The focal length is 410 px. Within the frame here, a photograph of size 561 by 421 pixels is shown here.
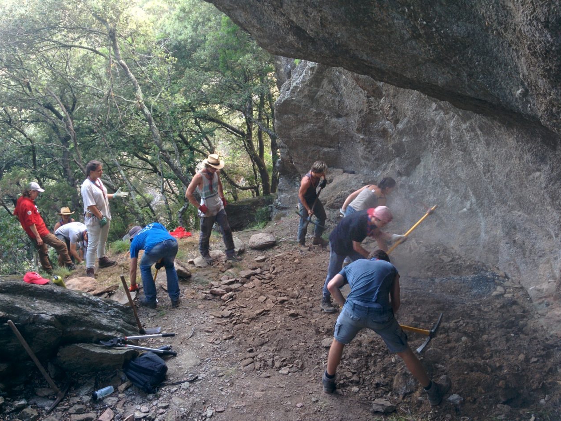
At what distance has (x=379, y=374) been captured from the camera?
13.9ft

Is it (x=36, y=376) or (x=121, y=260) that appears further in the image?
(x=121, y=260)

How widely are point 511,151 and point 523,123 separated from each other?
726 millimetres

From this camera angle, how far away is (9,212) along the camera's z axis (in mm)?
11630

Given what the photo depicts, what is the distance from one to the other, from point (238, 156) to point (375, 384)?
642 inches

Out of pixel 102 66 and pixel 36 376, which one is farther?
pixel 102 66

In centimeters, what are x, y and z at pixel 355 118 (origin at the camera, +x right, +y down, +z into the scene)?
(156, -191, 851)

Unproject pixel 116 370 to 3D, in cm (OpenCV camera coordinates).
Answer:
(-173, 168, 431)

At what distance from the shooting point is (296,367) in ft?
14.8

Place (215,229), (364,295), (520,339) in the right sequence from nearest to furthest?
1. (364,295)
2. (520,339)
3. (215,229)

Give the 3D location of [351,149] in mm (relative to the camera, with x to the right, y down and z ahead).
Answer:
(1588, -1368, 9199)

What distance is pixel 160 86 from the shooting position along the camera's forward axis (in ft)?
43.5

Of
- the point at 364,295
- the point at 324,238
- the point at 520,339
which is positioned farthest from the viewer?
the point at 324,238

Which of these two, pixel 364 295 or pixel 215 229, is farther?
pixel 215 229

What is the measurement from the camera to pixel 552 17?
282 centimetres

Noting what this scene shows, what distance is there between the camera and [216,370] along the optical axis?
454 cm

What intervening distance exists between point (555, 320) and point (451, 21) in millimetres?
3445

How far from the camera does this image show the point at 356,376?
13.9 ft

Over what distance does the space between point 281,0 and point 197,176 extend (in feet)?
10.1

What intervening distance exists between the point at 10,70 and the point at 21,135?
3137mm

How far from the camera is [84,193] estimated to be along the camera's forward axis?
631 cm

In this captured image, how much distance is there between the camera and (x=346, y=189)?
881 cm

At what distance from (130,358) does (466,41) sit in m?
4.54
